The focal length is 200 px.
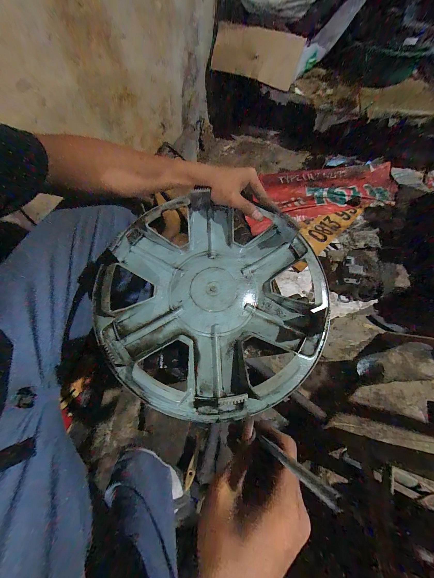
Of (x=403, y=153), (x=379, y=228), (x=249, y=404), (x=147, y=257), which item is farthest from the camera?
(x=403, y=153)

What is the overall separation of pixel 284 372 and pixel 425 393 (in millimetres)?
743

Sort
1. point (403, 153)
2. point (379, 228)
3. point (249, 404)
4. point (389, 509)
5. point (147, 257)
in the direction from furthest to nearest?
point (403, 153) → point (379, 228) → point (389, 509) → point (147, 257) → point (249, 404)

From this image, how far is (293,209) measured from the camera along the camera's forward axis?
3.558 feet

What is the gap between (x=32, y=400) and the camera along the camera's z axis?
324mm

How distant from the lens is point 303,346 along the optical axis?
0.987 feet

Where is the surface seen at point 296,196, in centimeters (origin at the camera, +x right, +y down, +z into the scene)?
(42.0, -48.6, 107.3)

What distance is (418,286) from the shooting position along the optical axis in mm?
712

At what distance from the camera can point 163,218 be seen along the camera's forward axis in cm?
35.3

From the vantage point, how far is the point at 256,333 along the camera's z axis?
317 mm

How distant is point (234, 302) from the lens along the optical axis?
326 millimetres

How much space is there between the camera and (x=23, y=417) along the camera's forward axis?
12.09 inches

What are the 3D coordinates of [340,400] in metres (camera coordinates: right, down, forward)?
(0.408, 0.366, 0.673)

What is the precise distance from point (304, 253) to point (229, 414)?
0.27 metres

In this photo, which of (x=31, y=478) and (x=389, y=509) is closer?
(x=31, y=478)

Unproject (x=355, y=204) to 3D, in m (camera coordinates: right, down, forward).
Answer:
(0.725, -0.441, 1.070)

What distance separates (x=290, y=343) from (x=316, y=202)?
0.96 meters

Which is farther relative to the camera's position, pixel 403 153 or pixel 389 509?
pixel 403 153

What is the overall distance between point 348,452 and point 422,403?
0.30 meters

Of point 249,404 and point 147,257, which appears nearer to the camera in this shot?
point 249,404

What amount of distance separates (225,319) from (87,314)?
0.28 metres

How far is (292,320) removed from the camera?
319mm

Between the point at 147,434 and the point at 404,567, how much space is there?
61.3cm
